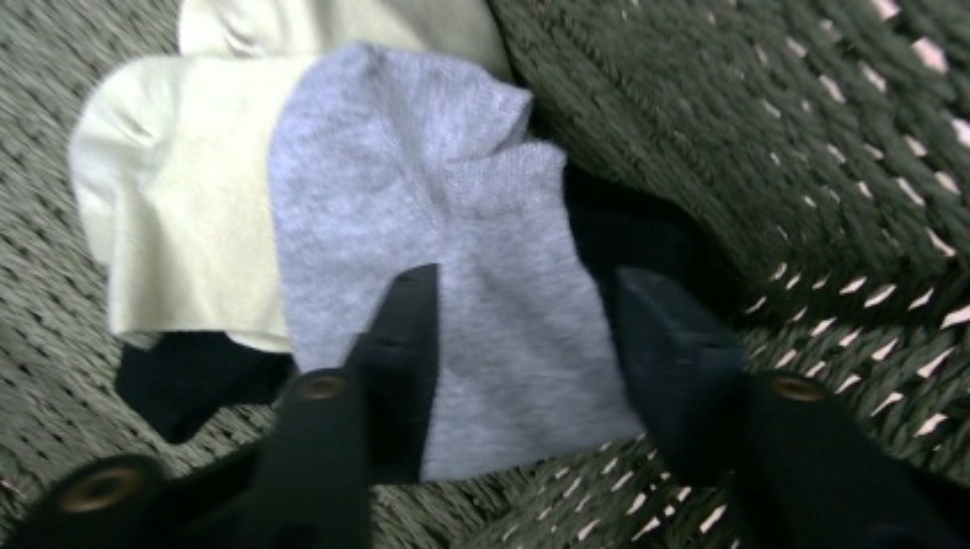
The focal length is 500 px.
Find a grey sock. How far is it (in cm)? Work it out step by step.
Pixel: (415, 181)
Endpoints: (368, 45), (490, 470)
Span in pixels = √((490 − 368)² + (470 − 45)²) = 442 px
Real span ≈ 10.9 cm
Depth = focal length × real span / span in pixels = 500 × 10.9 / 442 = 12.3 cm
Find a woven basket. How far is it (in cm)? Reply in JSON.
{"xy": [776, 110], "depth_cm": 10.9}
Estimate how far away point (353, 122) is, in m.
0.120
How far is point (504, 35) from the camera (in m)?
0.163
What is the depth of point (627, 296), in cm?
8.7
